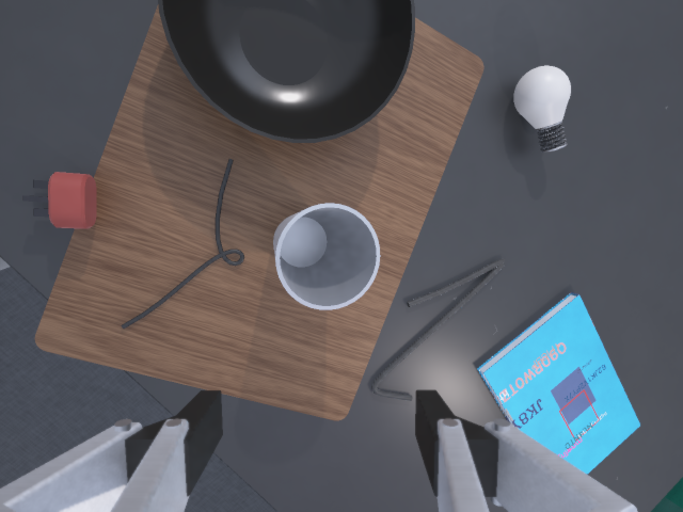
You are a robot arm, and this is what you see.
Input: Where along the depth axis is the book at (562, 386), counting from the camera?
A) 30.8 centimeters
B) 18.9 centimeters
C) 50.2 centimeters
Output: C)
Input: Out of the bowl at (292, 61) and the plug at (67, 200), which one is the farther away?
A) the bowl
B) the plug
Output: A)
Input: What's the distance to the bulb at (544, 104) from the camera position?
A) 40.3 centimeters
B) 87.6 centimeters
Output: A)
